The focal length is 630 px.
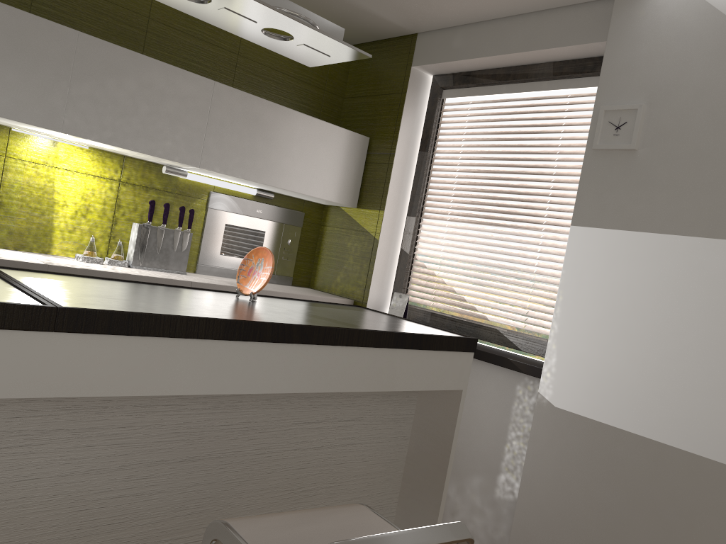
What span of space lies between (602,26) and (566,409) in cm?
168

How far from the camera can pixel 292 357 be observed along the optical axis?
1.75 m

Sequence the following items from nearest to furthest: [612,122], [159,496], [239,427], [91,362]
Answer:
[91,362] → [159,496] → [239,427] → [612,122]

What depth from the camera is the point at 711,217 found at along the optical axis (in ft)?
7.43

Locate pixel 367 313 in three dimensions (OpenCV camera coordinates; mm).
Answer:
(19, 168, 2541)

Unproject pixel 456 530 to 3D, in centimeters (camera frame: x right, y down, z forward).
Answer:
(19, 52, 127)

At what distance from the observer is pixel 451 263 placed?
3.50m

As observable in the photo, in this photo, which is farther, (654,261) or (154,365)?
(654,261)

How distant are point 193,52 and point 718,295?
272 centimetres

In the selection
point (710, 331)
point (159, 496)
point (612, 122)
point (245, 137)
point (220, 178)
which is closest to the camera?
point (159, 496)

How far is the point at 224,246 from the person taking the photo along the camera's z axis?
3.60m

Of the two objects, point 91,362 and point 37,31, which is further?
point 37,31

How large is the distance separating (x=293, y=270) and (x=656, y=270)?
7.28ft

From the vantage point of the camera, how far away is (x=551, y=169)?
39.6 feet

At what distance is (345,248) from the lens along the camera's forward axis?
3855 millimetres

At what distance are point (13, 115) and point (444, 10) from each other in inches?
81.7

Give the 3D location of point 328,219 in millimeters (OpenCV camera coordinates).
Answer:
(-219, -337, 4007)

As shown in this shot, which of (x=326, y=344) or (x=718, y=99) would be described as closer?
(x=326, y=344)

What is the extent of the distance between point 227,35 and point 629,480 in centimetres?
292

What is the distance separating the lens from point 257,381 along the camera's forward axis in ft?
5.53

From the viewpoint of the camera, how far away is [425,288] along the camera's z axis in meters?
3.63

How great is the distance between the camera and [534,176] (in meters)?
12.1

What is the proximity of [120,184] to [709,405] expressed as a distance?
9.10 feet
